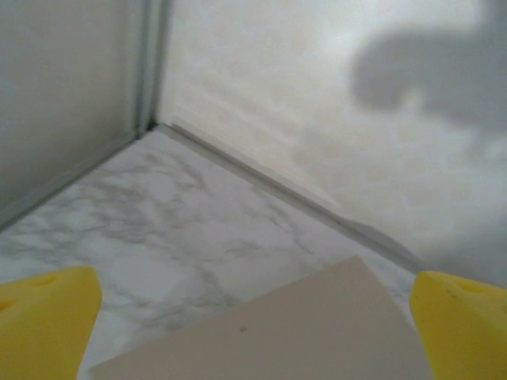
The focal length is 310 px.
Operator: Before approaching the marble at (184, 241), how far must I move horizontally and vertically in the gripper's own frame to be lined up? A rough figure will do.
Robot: 0.08 m to the left / 0.15 m down.
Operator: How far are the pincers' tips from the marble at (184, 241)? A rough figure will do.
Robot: Roughly 0.27 m.
